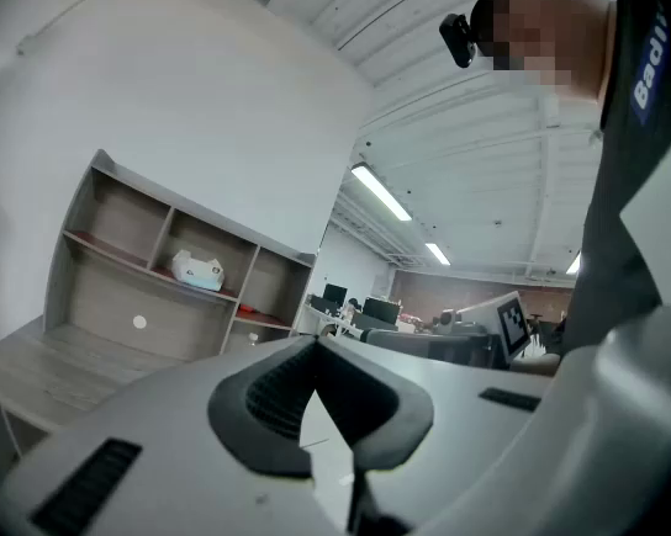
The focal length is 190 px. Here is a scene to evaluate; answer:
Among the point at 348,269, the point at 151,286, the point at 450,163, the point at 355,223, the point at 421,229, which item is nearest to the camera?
the point at 151,286

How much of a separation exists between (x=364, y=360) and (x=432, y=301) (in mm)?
5199

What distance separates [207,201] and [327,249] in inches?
137.62

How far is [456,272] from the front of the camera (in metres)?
4.453

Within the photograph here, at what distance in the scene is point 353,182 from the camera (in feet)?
8.651

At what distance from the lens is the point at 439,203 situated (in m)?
2.534

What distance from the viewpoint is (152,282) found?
0.477 meters

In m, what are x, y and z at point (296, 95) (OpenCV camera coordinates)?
(-0.184, -0.910, 0.731)

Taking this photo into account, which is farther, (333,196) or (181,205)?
(333,196)

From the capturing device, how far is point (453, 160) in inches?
66.70

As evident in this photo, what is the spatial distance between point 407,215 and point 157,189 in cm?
245.5

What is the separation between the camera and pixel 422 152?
1750 mm

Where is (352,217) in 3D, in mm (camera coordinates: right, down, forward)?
(353, -1036, 3735)

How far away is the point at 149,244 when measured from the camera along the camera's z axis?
0.453 m

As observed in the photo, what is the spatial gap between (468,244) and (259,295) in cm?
402.1

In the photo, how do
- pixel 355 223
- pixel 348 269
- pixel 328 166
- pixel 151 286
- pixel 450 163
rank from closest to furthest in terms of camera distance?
1. pixel 151 286
2. pixel 328 166
3. pixel 450 163
4. pixel 355 223
5. pixel 348 269

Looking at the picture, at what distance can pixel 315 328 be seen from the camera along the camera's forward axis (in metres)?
3.888

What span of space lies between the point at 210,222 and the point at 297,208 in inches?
16.94

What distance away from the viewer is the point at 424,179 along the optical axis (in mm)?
2157

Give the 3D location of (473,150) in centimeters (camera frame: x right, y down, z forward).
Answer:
(142.5, -113.4, 146.3)

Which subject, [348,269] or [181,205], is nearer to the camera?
[181,205]

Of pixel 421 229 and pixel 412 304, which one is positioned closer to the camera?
pixel 421 229

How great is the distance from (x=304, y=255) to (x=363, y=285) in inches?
165.71
